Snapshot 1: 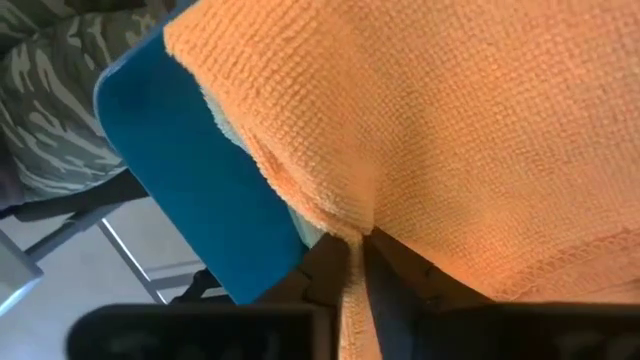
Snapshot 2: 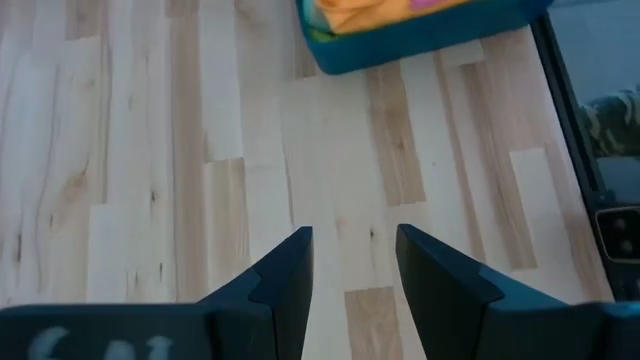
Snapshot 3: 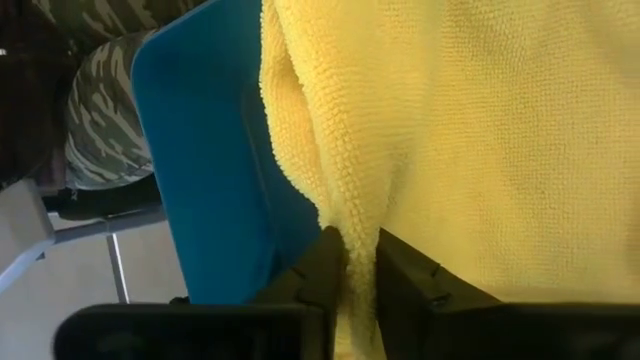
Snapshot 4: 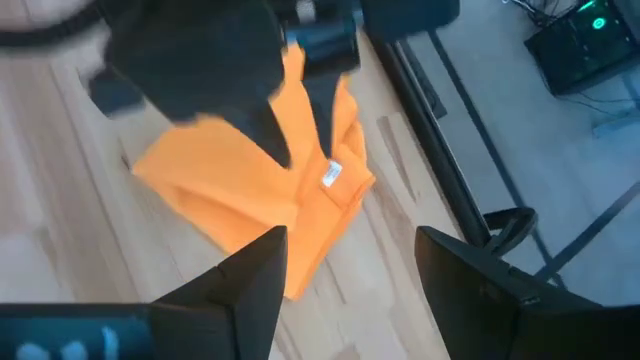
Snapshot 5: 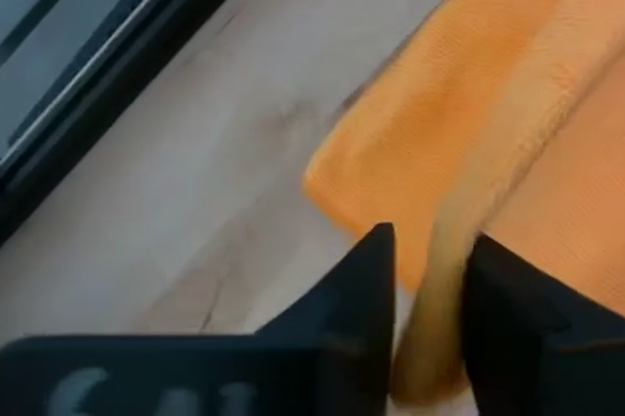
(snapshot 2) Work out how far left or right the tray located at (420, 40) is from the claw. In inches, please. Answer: Right by 3.4 inches.
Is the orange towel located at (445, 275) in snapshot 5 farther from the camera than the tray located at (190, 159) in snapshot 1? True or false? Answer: False.
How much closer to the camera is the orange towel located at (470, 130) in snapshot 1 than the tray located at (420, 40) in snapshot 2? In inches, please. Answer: 8.7 inches.
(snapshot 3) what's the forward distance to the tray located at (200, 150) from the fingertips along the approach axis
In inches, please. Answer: 2.5 inches.
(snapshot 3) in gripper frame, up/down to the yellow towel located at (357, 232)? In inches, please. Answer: Up by 0.5 inches.
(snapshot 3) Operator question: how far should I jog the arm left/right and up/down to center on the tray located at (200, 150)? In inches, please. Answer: Left by 2.8 inches, up by 0.5 inches.
